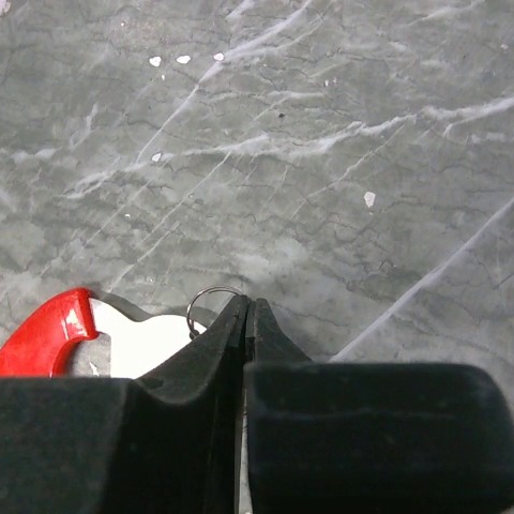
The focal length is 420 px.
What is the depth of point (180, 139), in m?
0.155
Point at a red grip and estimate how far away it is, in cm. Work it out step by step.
Position in the image: (38, 350)
Edges: (24, 322), (67, 364)
Span in pixels = √((67 - 24)² + (364 - 322)²) = 60 px
Physical span ≈ 2.3 cm
Distance = focal length × physical span / span in pixels = 420 × 2.3 / 60 = 16.1 cm
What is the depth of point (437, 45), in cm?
14.1
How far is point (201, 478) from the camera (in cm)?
6.0
